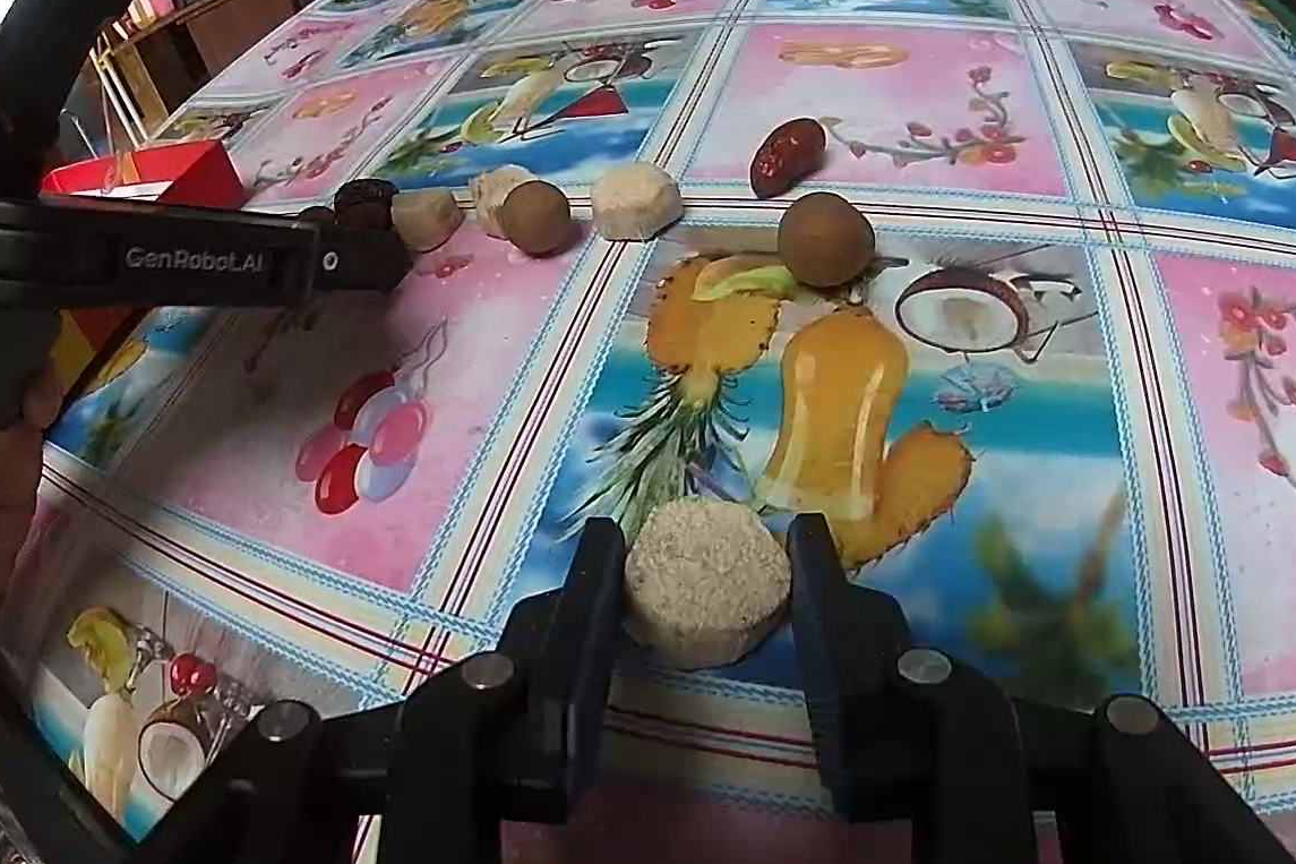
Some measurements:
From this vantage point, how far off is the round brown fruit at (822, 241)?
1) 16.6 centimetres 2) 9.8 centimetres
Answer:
1
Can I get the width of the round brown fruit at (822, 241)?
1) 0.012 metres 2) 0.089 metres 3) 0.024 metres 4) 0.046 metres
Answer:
3
